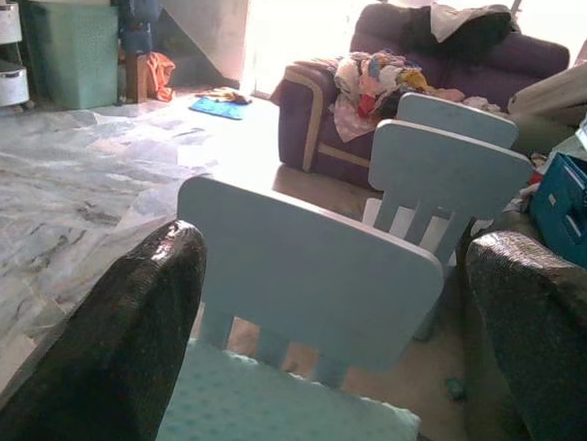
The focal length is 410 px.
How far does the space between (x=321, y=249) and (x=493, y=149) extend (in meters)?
0.617

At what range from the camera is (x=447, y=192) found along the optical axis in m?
1.036

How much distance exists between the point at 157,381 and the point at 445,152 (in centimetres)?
99.9

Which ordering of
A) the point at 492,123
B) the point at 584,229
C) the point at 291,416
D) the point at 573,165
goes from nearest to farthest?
the point at 291,416 → the point at 584,229 → the point at 573,165 → the point at 492,123

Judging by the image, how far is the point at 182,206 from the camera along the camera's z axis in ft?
1.934

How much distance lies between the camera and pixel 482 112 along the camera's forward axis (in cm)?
124.6

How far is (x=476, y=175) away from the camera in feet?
3.228

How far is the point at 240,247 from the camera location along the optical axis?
57.9 cm

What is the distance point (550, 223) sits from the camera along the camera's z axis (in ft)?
3.275

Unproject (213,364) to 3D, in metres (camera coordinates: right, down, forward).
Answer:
(-0.107, 0.195, 0.554)

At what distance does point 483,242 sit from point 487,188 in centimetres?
100.2

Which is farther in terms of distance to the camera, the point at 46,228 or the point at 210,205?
the point at 46,228

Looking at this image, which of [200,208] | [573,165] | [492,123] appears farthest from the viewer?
[492,123]

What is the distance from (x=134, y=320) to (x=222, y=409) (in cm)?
47.8

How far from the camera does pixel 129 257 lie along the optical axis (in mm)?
77

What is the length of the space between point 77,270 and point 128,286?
141.2cm

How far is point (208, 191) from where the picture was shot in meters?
0.571

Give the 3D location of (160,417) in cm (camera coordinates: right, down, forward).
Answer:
(-2.6, 3.8, 7.9)

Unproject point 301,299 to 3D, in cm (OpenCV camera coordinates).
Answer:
(1.2, 11.1, 57.4)

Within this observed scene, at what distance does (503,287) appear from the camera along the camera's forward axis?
0.275ft

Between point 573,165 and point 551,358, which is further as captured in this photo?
point 573,165

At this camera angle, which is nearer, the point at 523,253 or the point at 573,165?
the point at 523,253

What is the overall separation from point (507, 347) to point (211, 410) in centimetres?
47.1
